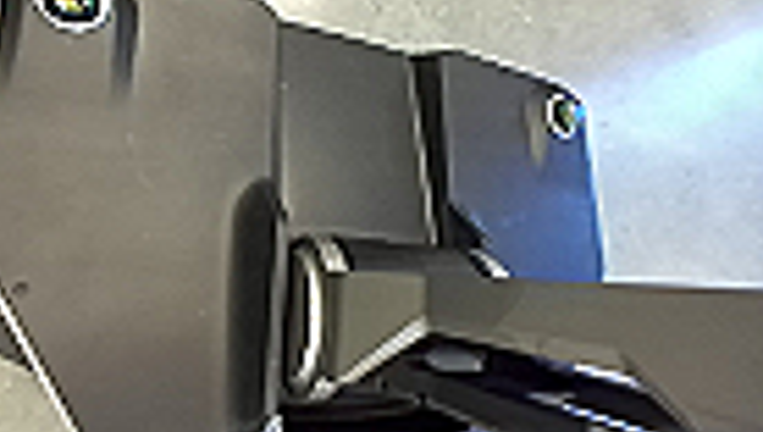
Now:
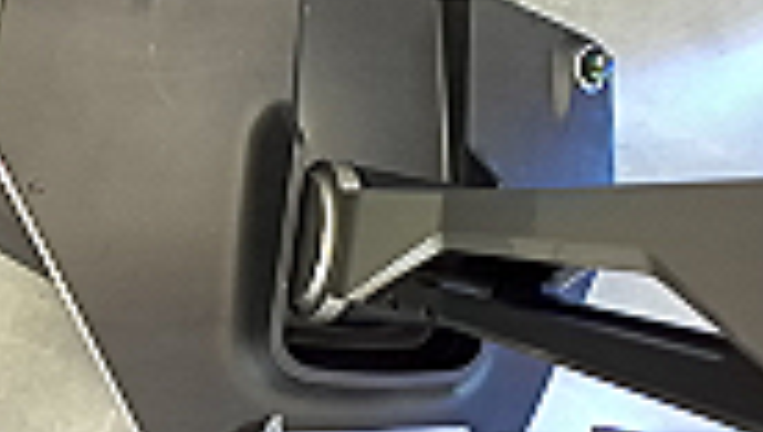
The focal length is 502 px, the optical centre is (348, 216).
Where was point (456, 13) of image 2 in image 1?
[428, 74]
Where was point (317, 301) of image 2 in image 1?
[312, 380]
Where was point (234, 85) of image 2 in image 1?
[215, 167]
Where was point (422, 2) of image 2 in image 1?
[394, 64]
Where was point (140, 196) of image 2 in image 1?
[126, 286]
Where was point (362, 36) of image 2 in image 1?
[338, 104]
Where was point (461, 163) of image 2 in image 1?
[445, 220]
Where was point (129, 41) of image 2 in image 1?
[110, 133]
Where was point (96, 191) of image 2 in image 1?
[81, 285]
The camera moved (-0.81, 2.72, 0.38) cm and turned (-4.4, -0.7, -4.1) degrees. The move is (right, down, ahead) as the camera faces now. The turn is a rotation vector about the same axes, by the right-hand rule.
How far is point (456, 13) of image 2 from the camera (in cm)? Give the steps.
Same point in image 1: (428, 74)
Lens distortion: small
Corrected for the turn = (428, 74) rotated by (4.4, 0.7, 4.1) degrees = (448, 38)
Disparity in y = 38 − 13 = 25 px
Pixels from centre = 38 − 216 = -178 px
Depth = (focal length × move down − pixels from centre × move ahead) / disparity = (502 × 2.72 − (-178) × 0.38) / 25 = (1365.44 − (-67.64)) / 25 = 1433.08 / 25 = 57.3 cm
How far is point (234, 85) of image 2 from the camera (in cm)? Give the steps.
Same point in image 1: (215, 167)
Lens distortion: small
Corrected for the turn = (215, 167) rotated by (4.4, 0.7, 4.1) degrees = (225, 119)
Disparity in y = 119 − 85 = 34 px
Pixels from centre = 119 − 216 = -97 px
Depth = (focal length × move down − pixels from centre × move ahead) / disparity = (502 × 2.72 − (-97) × 0.38) / 34 = (1365.44 − (-36.86)) / 34 = 1402.3 / 34 = 41.2 cm
